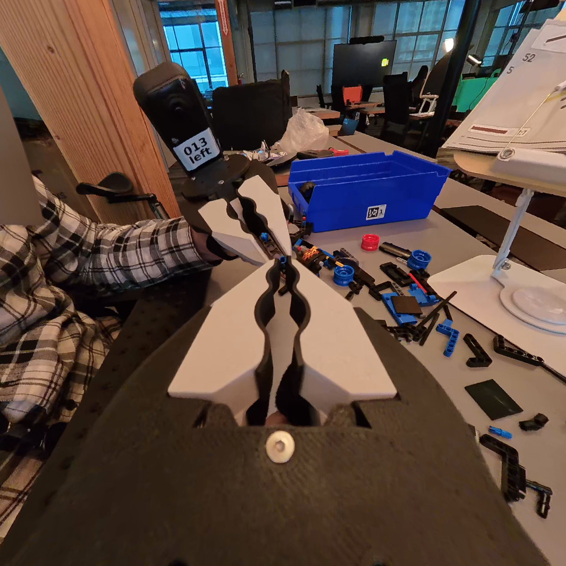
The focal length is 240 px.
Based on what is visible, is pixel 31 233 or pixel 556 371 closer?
pixel 556 371

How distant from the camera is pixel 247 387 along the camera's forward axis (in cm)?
6.8

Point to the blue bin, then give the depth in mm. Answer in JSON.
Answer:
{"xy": [337, 196], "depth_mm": 454}

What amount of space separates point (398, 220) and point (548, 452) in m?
0.43

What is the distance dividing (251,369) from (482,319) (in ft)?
1.14

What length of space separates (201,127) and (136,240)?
20.5cm

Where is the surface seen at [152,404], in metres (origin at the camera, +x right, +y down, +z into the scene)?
(-0.033, 0.031, 0.061)

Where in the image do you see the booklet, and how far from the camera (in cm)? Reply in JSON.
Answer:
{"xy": [520, 101], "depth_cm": 26.3}

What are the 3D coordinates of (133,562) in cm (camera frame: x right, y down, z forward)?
(-2.3, 4.2, 3.6)

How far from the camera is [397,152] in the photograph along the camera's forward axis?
60.7 centimetres

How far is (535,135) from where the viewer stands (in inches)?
9.49

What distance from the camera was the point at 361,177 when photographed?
63.6 centimetres

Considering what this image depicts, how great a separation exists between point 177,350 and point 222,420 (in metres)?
0.03

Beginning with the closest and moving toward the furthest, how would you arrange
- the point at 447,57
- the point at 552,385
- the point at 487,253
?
the point at 552,385 < the point at 487,253 < the point at 447,57

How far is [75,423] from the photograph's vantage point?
0.705 feet

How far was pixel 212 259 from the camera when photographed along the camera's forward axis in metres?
0.34

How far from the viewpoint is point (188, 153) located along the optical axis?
0.23 metres

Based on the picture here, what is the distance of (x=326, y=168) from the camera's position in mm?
607

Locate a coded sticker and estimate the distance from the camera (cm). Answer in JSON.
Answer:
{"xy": [376, 212], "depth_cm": 49.7}

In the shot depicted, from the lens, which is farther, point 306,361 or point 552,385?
point 552,385
